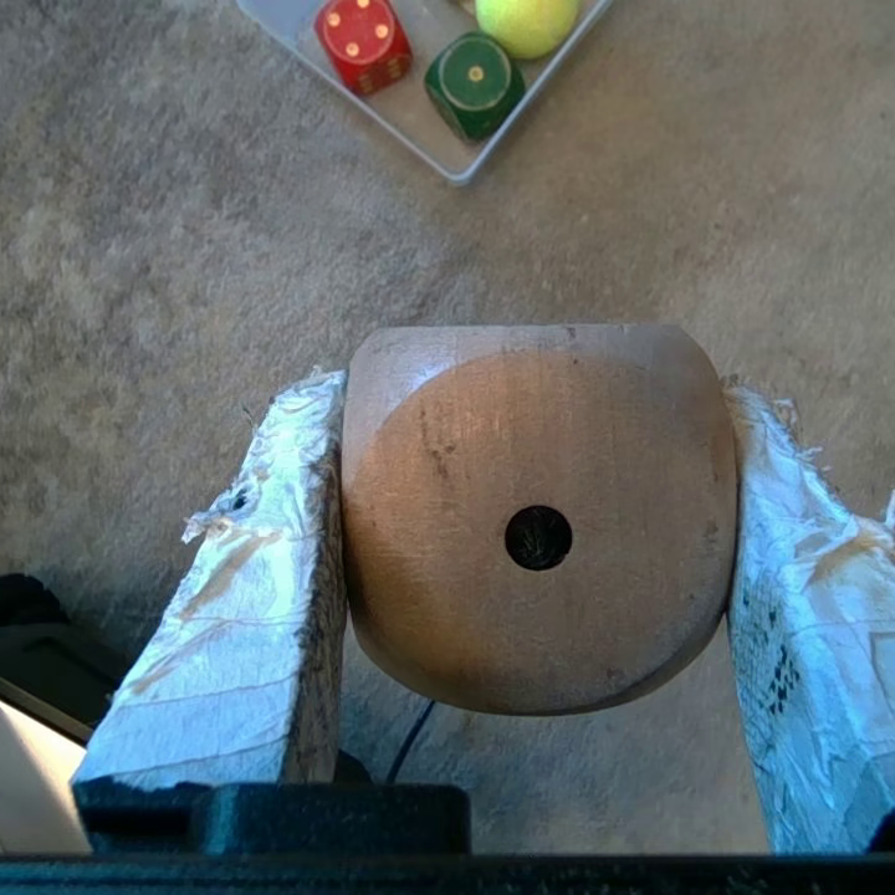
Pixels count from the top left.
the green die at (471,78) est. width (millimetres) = 53
